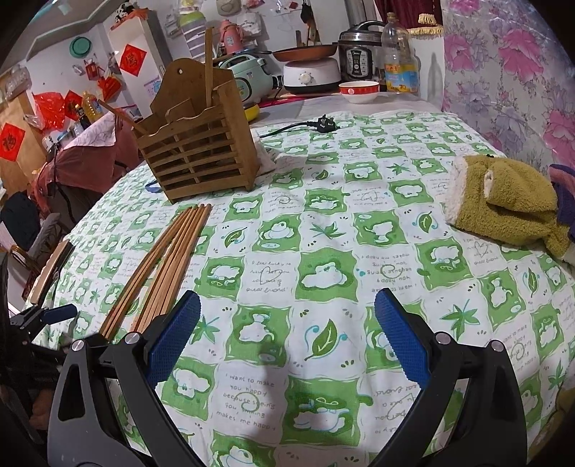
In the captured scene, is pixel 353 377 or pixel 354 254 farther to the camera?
pixel 354 254

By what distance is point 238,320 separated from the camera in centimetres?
14.7

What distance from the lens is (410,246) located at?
15.8 centimetres

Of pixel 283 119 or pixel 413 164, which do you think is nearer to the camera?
pixel 413 164

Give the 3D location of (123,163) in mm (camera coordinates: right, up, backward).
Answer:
(-1514, 612, -1549)

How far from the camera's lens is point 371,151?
284 mm

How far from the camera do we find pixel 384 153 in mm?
272

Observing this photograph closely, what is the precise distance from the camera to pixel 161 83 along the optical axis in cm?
22.7

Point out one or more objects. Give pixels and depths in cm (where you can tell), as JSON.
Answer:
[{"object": "slatted wooden holder", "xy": [196, 158], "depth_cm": 25.8}, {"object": "tabletop", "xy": [323, 273], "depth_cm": 16.1}, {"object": "olive plush toy", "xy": [503, 200]}]

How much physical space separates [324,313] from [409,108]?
0.573 m

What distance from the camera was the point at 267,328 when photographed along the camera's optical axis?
13.8 cm

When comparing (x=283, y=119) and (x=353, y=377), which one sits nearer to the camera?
(x=353, y=377)

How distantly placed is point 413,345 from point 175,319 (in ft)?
0.323

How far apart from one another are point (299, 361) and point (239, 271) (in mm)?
92

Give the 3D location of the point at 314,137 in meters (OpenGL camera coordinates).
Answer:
(0.047, 0.161, -0.361)

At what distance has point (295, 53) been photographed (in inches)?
22.57

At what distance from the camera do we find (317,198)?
0.749ft

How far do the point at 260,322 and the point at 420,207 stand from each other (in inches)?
6.98
